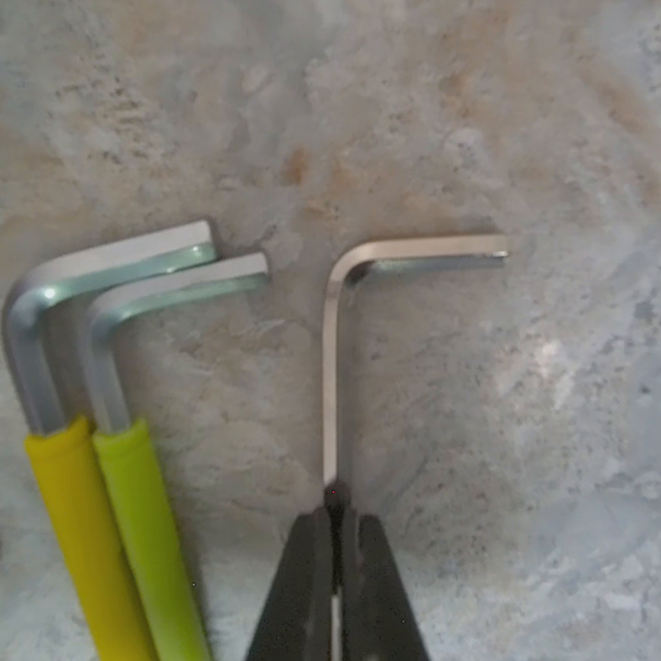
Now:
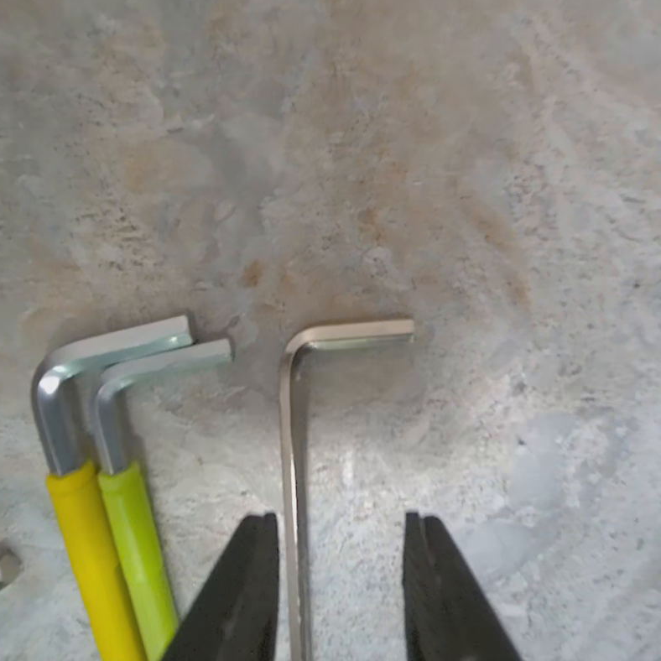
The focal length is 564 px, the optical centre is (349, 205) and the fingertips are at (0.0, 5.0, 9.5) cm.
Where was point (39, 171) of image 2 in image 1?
[4, 26]
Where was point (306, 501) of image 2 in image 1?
[362, 468]
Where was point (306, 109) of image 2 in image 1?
out of view
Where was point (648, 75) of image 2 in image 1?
out of view
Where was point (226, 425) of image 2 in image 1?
[259, 370]
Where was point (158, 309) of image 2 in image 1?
[169, 216]
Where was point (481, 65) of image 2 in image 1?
out of view
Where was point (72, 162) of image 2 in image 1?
[48, 12]
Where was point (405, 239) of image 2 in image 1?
[502, 117]
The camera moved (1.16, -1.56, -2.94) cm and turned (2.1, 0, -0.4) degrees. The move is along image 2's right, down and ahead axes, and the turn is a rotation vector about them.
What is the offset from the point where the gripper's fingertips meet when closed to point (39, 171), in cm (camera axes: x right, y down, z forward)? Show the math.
Match in image 1: (4, 26)
Lens distortion: small
Corrected for the turn = (4, 26) rotated by (-2.1, 0, 0.4) degrees = (9, 46)
Shift in y = 46 - 171 = -125 px
Pixels from centre = 46 - 205 = -159 px
Depth = (focal length * move down - pixels from centre * move ahead) / shift = (564 * (-1.56) - (-159) * (-2.94)) / (-125) = (-879.84 - 467.46) / (-125) = -1347.3 / (-125) = 10.8 cm
Right of the camera = (x - centre x) * depth / focal length = (39 - 349) * 10.8 / 564 = -5.9 cm
Down from the camera = (y - centre y) * depth / focal length = (171 - 205) * 10.8 / 564 = -0.7 cm
Offset = (right, down, depth) - fingertips = (-5.9, -0.7, 10.8) - (0.0, 5.0, 9.5) = (-5.9, -5.7, 1.3) cm
Would the fingertips close on that exact spot? no
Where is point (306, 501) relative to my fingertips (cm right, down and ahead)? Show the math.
Match in image 1: (362, 468)
Lens distortion: small
Corrected for the turn = (362, 468) rotated by (-2.1, 0, 0.4) degrees = (360, 494)
Shift in x = 360 - 306 = 54 px
Pixels from centre = 360 - 349 = 11 px
Depth = (focal length * move right - pixels from centre * move ahead) / shift = (564 * 1.16 - 11 * (-2.94)) / 54 = (654.24 - (-32.34)) / 54 = 686.58 / 54 = 12.7 cm
Right of the camera: about -1.0 cm
Down from the camera: about 6.2 cm
Offset = (right, down, depth) - fingertips = (-1.0, 6.2, 12.7) - (0.0, 5.0, 9.5) = (-1.0, 1.2, 3.2) cm
Would the fingertips close on that exact spot? no
